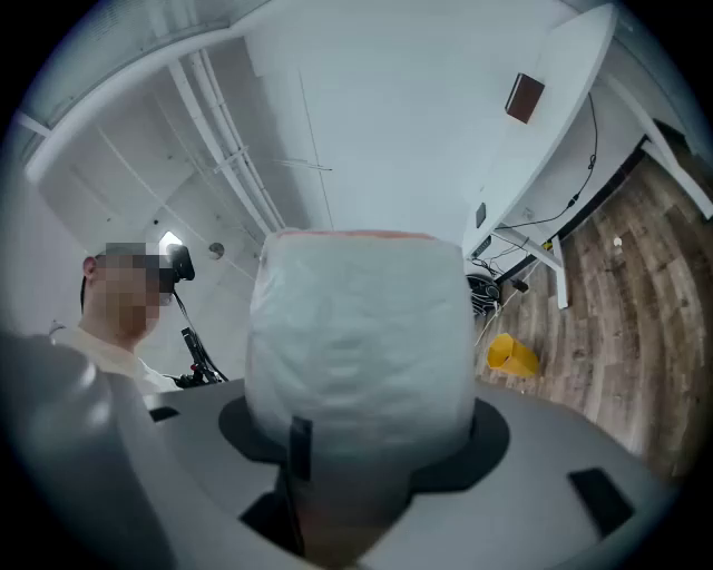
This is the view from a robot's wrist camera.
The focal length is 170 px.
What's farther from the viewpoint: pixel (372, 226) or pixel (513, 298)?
pixel (372, 226)
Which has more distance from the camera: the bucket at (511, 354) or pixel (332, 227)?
pixel (332, 227)
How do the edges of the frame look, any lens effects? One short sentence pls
The view is strongly curved like a fisheye, with dark corners.
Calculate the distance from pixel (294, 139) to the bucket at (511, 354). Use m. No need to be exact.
2.2
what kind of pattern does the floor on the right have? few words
brown wood-plank grain
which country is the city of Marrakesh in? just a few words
Morocco
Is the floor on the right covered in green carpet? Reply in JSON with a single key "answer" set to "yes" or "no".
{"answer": "no"}
